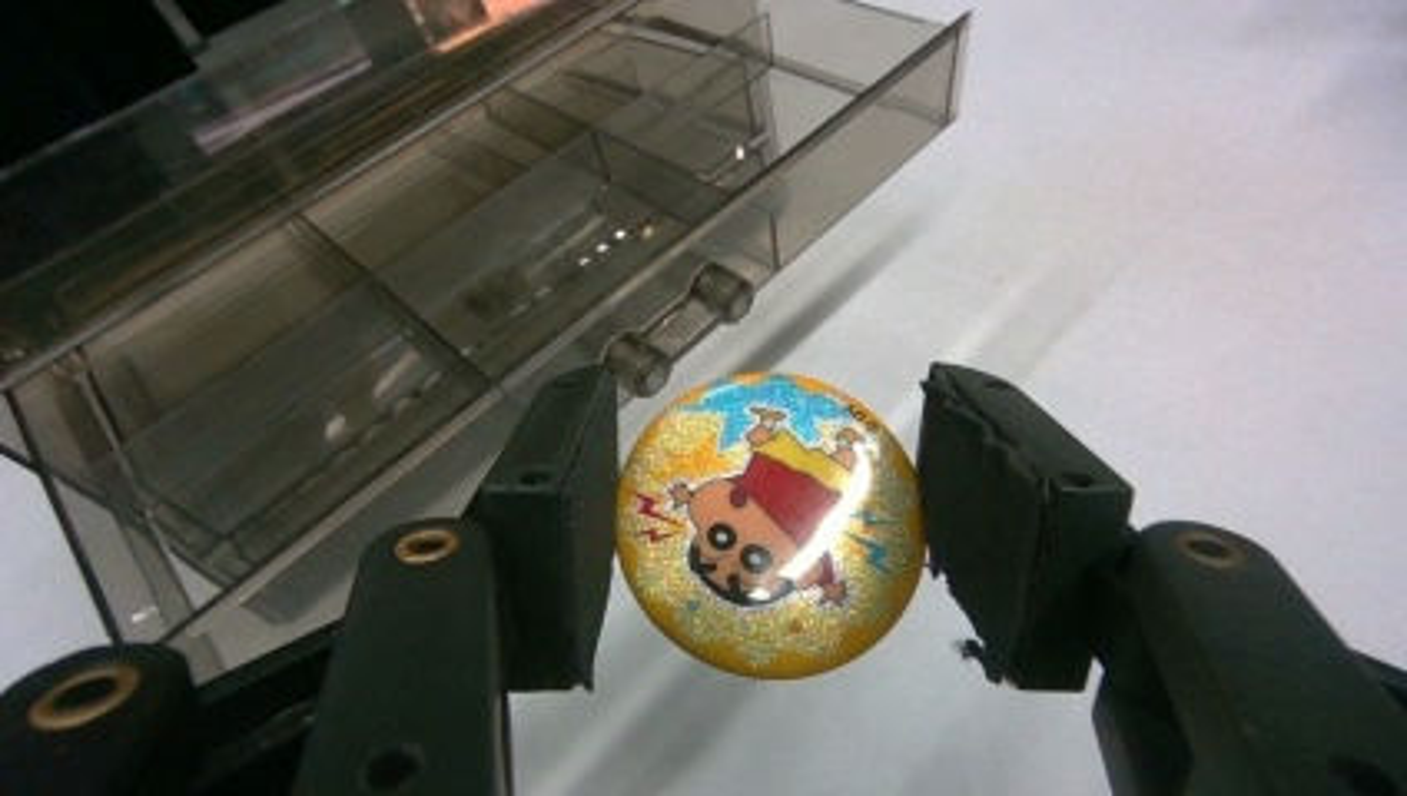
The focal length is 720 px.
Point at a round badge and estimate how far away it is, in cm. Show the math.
Position in the image: (768, 532)
Edge pixels: (618, 527), (920, 527)
Size in the image = 920 − 618 = 302 px
Real size ≈ 3.9 cm
Depth = focal length × real size ÷ size in the image = 720 × 3.9 ÷ 302 = 9.3 cm
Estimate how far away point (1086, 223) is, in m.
0.261
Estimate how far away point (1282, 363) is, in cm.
20.9
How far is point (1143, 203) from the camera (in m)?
0.261
